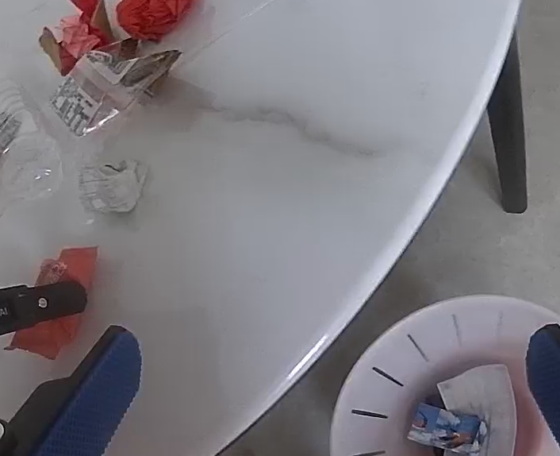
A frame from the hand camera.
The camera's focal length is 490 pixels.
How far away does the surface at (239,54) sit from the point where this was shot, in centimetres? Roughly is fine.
31 centimetres
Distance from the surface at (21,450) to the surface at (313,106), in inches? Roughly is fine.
9 inches
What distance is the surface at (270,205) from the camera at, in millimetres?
255 millimetres
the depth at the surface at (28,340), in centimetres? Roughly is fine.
25 centimetres
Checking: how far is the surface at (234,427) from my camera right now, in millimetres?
218 millimetres
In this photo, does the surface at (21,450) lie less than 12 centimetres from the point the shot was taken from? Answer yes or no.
yes
